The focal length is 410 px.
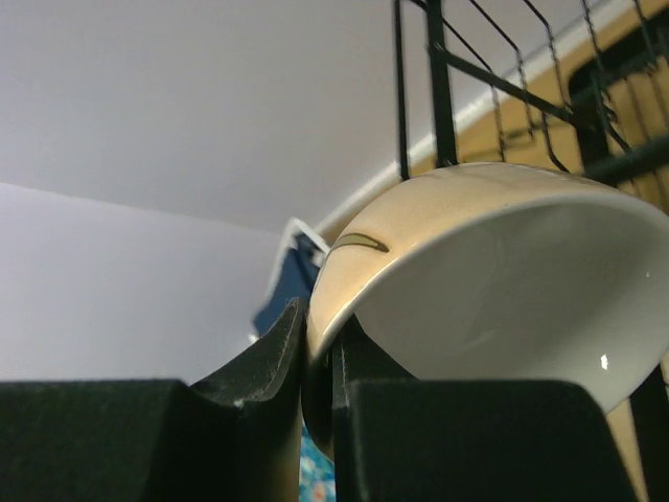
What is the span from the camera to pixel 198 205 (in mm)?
932

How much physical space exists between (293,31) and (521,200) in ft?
1.61

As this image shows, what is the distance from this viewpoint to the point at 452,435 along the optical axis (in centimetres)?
3.1

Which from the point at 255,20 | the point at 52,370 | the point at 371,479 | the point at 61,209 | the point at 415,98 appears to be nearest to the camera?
the point at 371,479

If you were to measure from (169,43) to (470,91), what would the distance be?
1.332ft

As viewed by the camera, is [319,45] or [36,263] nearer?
[319,45]

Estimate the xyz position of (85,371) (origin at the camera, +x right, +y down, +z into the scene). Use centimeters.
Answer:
(-50.0, 23.5, 80.5)

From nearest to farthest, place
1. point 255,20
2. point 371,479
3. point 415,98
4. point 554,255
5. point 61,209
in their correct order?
point 371,479
point 554,255
point 255,20
point 415,98
point 61,209

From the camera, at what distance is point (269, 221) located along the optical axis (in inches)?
39.55

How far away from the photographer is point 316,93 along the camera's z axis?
0.59 m

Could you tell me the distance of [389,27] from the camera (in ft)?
1.58

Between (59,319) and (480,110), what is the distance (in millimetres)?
861

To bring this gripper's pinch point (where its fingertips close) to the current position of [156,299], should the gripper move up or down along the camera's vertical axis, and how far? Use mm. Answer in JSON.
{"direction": "down", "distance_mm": 83}

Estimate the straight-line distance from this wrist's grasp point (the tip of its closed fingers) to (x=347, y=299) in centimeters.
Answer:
5.4

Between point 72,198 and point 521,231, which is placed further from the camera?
point 72,198

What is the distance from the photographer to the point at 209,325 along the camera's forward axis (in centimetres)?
94.8

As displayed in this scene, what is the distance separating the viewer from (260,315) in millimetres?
939

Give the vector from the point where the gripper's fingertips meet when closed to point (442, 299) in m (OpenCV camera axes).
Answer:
(0.049, -0.001, 0.018)

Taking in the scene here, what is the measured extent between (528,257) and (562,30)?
1.496 feet

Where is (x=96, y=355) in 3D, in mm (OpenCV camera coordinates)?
(-487, 206, 823)

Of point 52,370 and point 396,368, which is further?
point 52,370

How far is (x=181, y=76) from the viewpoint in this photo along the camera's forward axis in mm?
565

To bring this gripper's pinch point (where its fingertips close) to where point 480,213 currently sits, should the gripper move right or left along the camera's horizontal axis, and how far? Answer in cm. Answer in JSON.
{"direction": "right", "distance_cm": 3.6}

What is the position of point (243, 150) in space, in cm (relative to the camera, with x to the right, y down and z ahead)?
(-16.7, -18.3, 72.6)

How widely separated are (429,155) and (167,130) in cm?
43.4

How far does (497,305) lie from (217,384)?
0.419 feet

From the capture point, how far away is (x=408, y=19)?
47.1cm
